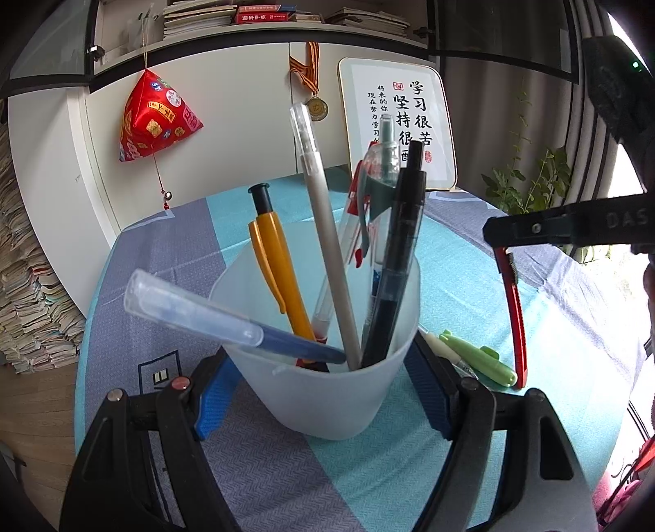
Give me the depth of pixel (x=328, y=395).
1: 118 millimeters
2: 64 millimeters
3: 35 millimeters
2
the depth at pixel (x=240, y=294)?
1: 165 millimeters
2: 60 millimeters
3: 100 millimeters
3
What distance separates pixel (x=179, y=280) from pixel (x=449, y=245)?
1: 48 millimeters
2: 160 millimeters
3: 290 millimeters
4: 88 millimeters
3
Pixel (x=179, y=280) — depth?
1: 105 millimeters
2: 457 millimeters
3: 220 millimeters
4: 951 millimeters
3
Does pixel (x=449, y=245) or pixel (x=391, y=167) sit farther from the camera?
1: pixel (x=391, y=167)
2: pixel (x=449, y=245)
2
